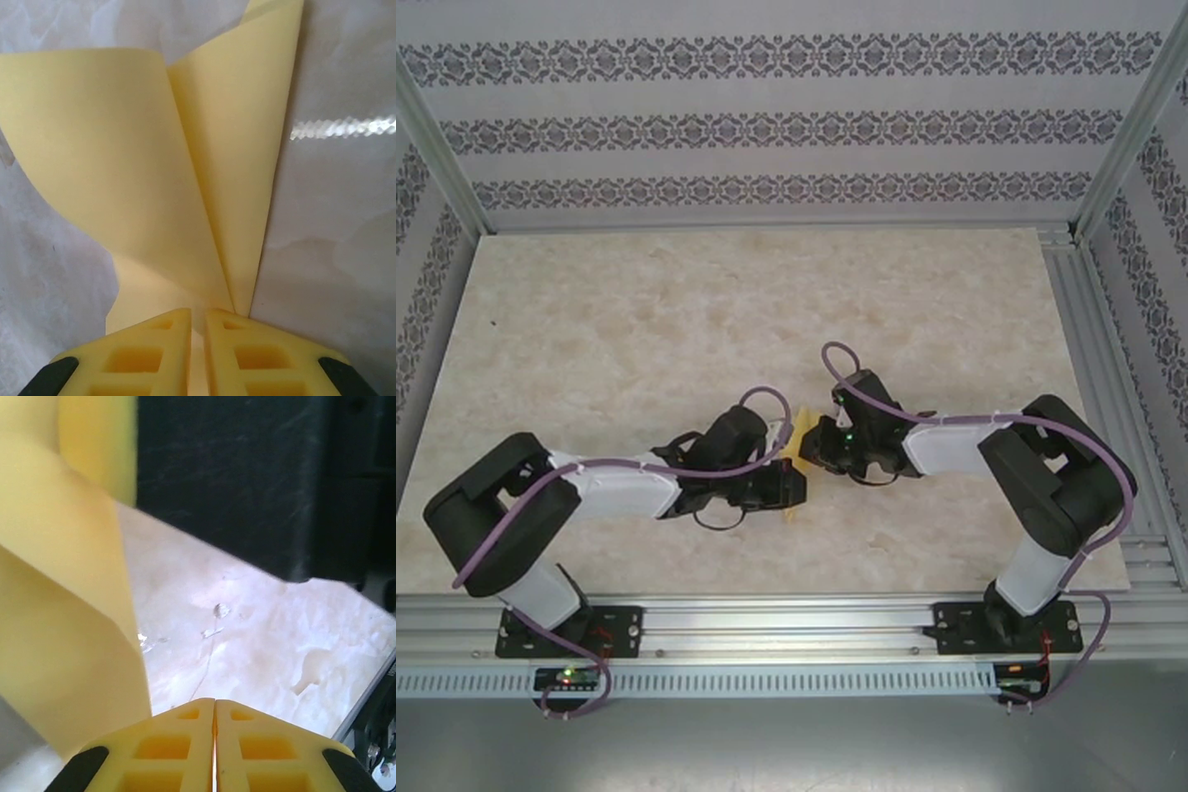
**Left or right: where is the paper at (46, 627) relative to the jaws?**
Left.

**Tell me the distance from the viewpoint to the paper at (46, 627). Roughly is fine.**
9 centimeters.

